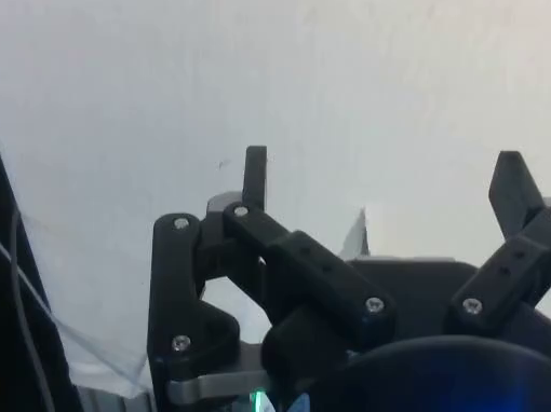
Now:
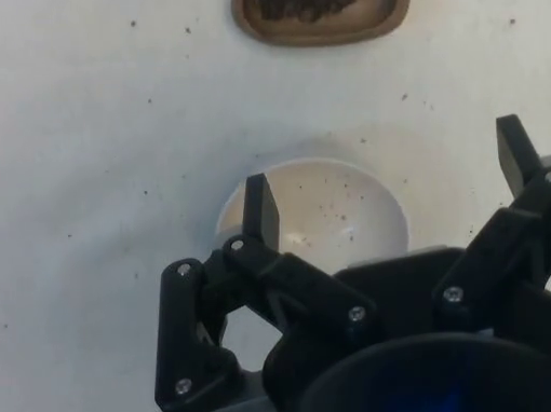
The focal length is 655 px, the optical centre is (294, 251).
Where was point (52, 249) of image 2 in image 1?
out of view
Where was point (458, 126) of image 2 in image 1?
out of view
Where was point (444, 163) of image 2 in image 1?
out of view
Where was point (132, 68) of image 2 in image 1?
out of view
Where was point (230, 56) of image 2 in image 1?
out of view
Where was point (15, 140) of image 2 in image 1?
out of view
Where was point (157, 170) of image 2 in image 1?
out of view
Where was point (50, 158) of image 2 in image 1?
out of view
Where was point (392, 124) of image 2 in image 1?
out of view
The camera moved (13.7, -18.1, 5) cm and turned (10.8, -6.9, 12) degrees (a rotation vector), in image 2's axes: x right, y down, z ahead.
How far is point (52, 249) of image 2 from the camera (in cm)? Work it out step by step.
Match in image 1: out of view, so can't triangulate
Depth ≈ 46.6 cm
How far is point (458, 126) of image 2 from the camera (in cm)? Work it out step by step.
Match in image 1: out of view, so can't triangulate
Depth ≈ 41.2 cm
